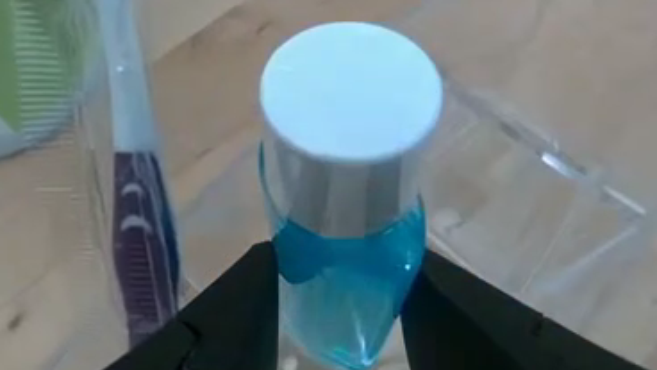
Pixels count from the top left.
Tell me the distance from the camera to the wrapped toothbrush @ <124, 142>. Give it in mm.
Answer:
93 mm
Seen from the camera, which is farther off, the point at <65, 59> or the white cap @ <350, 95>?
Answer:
the point at <65, 59>
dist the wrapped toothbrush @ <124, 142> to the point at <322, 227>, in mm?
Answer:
38 mm
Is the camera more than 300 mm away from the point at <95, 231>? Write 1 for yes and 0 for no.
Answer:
0
